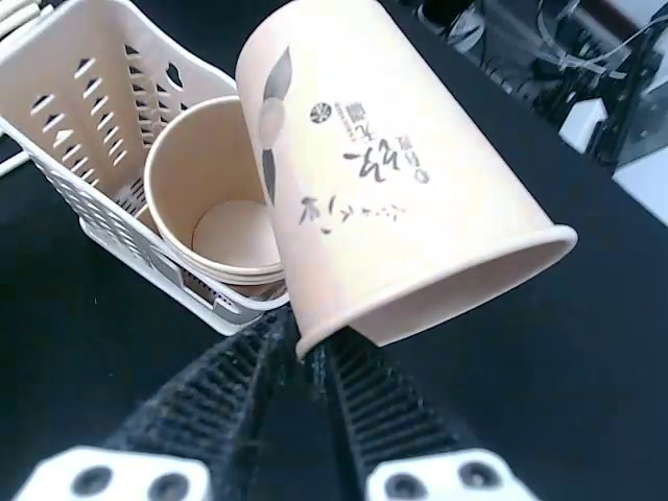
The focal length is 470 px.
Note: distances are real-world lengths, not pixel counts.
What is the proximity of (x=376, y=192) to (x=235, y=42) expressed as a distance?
0.33 metres

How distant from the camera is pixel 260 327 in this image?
11.7 cm

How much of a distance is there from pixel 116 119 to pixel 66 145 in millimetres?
34

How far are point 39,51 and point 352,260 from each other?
0.19 metres

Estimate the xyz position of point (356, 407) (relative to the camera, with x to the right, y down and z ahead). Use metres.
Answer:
(0.006, 0.032, 0.094)

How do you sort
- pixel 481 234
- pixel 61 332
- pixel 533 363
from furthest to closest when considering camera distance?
1. pixel 533 363
2. pixel 61 332
3. pixel 481 234

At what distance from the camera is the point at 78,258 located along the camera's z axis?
1.054ft

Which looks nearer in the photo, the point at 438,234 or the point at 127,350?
the point at 438,234

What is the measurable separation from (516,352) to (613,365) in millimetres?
95

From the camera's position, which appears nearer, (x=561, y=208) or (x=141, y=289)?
(x=141, y=289)

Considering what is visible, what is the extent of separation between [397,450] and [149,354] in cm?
27.0

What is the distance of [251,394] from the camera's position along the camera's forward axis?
97 mm

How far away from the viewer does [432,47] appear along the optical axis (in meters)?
0.44

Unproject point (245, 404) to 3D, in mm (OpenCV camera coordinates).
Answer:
(-16, 32, 94)

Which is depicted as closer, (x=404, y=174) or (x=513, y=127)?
(x=404, y=174)

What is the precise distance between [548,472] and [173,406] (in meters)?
0.38

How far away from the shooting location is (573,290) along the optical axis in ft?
1.36

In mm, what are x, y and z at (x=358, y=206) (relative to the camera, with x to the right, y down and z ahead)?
(7, -9, 109)

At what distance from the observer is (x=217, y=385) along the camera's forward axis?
9.8 centimetres

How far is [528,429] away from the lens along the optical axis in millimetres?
376

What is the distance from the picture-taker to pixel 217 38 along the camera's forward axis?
384 mm

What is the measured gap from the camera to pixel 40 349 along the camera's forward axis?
0.30 meters

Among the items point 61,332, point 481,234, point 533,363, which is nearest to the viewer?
point 481,234
